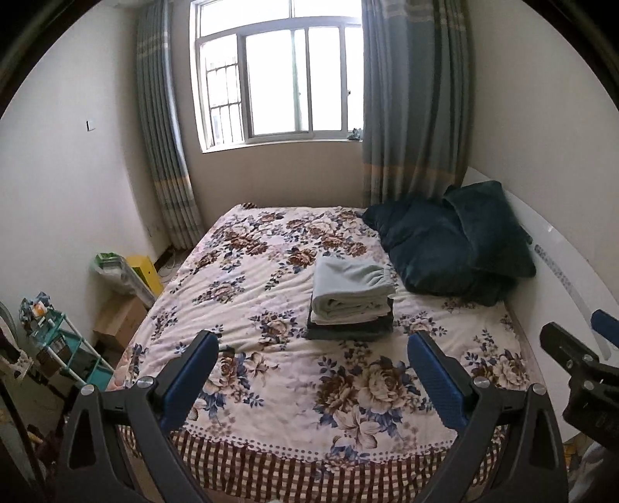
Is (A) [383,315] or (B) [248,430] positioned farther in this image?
(A) [383,315]

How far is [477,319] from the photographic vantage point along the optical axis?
75.7cm

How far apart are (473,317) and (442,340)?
0.220 m

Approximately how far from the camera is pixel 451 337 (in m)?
0.713

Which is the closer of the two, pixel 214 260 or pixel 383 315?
pixel 383 315

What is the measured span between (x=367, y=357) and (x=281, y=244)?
851 millimetres

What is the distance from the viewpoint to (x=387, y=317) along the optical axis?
2.538 feet

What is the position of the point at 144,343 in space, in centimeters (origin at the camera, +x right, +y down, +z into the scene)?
(-71.4, 35.8, 77.5)

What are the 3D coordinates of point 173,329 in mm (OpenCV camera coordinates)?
(-578, 291, 841)

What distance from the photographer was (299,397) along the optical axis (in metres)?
0.615

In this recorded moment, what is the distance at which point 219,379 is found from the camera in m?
0.659

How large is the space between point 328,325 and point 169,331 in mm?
675

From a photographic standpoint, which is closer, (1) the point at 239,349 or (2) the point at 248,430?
(2) the point at 248,430

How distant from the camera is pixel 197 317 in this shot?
35.30 inches

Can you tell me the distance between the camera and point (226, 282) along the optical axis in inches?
42.88

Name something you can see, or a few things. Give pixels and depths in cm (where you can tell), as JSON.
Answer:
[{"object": "floral blanket", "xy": [271, 310], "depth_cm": 92.4}, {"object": "cardboard box", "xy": [120, 321], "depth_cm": 118.8}, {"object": "folded dark grey garment", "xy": [348, 329], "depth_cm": 78.2}, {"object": "yellow box", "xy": [145, 271]}, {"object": "teal rack", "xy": [58, 348]}]

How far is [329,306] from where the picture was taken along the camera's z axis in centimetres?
74.9

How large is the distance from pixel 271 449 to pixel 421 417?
0.446 metres
